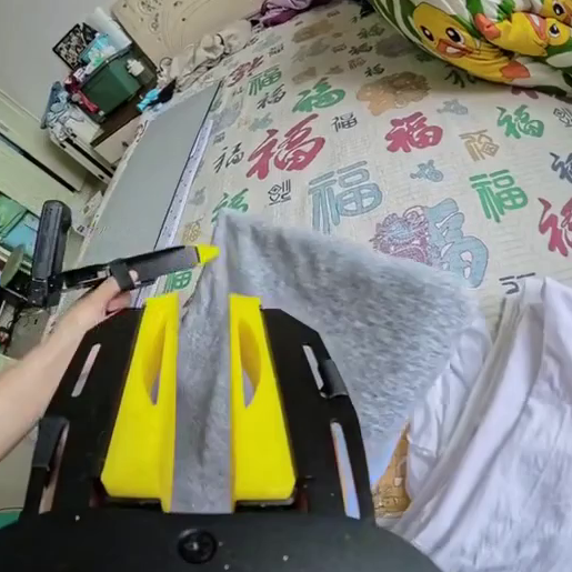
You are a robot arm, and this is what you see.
(1) how far apart the spot at (133, 179) and the spot at (449, 78)
I need it in cm. Round it. Digits only.
Solution: 142
(2) Please compute the straight-line distance between the spot at (78, 159) and the spot at (442, 110). I need it in cm. Round it. Digits only.
Solution: 302
(3) Can you tell me which is farther away, the spot at (210, 187) or the spot at (133, 179)?
Solution: spot at (133, 179)
(4) How far away from the viewer does the spot at (78, 159) sit, in cm? Round it. Digits only.
Solution: 245
(5) What depth does the camera see the spot at (445, 458) at, in cm? Round it. Digits only.
Solution: 39
(6) How far is the spot at (60, 157) from where the picture was taken, in cm? Round it. Digits only.
Solution: 284
(7) How far away from the viewer does the spot at (449, 78) sit, in cm? Round it. Digits only.
Solution: 84
(8) Tell me the distance from the viewpoint to the spot at (442, 110). I need it in cm. Round it. Digits only.
Solution: 78
